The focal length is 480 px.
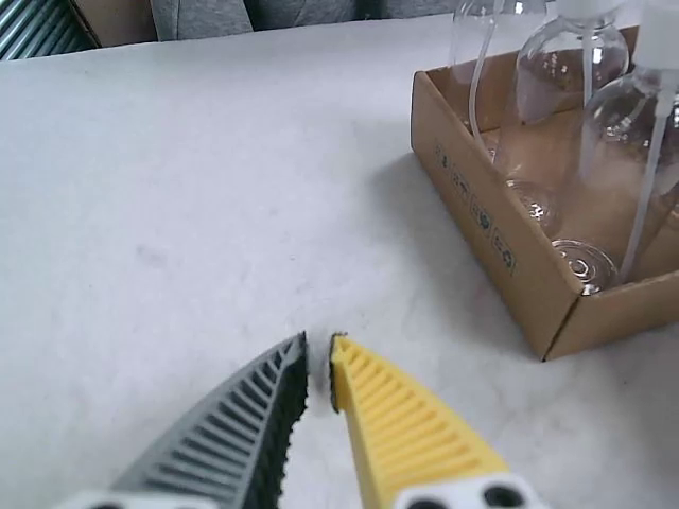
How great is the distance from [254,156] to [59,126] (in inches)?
7.01

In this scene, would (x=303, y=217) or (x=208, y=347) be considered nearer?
(x=208, y=347)

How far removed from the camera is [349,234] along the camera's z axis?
0.29 meters

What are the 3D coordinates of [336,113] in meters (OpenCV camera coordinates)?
(-0.004, -0.112, 0.381)

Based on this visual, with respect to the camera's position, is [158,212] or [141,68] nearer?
[158,212]

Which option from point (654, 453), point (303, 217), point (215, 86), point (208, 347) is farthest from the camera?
point (215, 86)

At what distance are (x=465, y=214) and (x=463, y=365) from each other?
92mm

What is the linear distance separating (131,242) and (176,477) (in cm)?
25.0

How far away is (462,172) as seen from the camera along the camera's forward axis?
273 mm

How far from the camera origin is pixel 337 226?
299mm

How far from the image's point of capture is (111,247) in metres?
0.30

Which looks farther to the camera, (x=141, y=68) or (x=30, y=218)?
(x=141, y=68)

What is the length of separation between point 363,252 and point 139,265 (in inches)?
5.31

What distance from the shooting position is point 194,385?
23.5cm

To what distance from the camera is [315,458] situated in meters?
0.21

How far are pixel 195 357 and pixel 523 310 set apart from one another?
166mm

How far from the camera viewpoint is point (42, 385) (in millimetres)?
240

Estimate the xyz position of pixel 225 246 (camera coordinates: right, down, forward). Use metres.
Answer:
(-0.071, -0.005, 0.294)

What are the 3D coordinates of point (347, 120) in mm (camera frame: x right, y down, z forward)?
(5, -104, 373)

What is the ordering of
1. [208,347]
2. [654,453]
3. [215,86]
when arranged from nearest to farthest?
[654,453], [208,347], [215,86]

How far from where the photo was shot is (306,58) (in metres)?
0.44

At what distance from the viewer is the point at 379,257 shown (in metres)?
0.28

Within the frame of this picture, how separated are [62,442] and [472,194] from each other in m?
0.24
